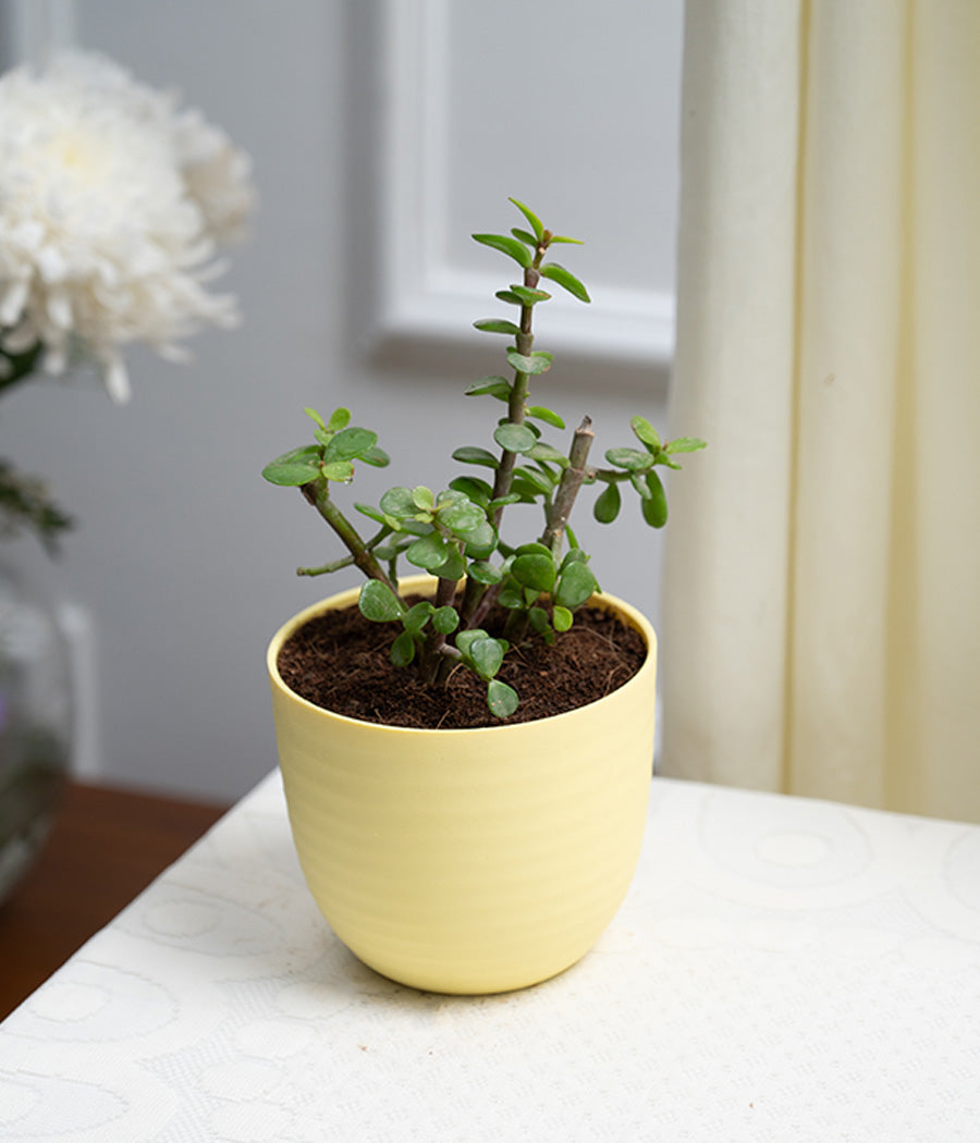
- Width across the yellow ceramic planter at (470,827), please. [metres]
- Roughly 0.123 metres.
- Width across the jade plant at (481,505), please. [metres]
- Roughly 0.138 metres.
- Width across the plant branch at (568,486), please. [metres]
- Roughly 0.006 metres.
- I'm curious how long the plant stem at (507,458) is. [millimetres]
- Roughly 120 millimetres.
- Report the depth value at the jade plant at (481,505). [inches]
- Roughly 22.2 inches.
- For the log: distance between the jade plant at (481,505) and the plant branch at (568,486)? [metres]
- Roughly 0.030 metres.
